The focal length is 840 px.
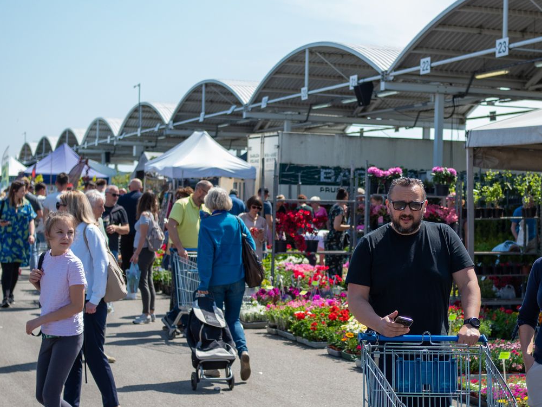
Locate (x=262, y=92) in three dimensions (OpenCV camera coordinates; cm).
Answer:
(-34, -447, 3414)

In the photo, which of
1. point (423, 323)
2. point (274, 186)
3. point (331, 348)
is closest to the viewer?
point (423, 323)

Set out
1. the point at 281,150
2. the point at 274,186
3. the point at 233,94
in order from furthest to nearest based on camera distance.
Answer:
the point at 233,94 > the point at 281,150 > the point at 274,186

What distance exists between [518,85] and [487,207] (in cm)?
1202

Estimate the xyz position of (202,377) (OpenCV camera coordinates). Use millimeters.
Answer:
(-740, 1888, 9134)

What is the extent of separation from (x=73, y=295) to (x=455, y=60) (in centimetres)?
1759

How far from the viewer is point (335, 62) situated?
29.2 meters

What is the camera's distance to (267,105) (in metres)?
33.7

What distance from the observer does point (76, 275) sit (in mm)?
6092

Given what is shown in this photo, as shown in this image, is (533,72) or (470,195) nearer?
(470,195)

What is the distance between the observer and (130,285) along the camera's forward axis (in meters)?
15.2

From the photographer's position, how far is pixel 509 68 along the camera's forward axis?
22620 millimetres

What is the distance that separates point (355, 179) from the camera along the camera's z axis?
15.9 meters

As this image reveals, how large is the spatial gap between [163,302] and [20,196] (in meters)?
3.22

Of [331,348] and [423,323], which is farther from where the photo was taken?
[331,348]

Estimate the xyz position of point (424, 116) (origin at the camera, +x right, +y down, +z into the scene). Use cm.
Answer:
(697, -397, 3807)

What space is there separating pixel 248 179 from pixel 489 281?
31.1 feet

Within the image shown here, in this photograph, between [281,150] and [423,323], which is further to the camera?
[281,150]

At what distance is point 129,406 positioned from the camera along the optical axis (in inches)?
314

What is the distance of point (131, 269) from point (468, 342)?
35.4 ft

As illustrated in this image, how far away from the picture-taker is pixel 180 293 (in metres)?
11.5

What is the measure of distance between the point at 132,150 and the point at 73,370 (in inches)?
2236

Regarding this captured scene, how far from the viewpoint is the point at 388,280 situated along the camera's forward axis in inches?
185
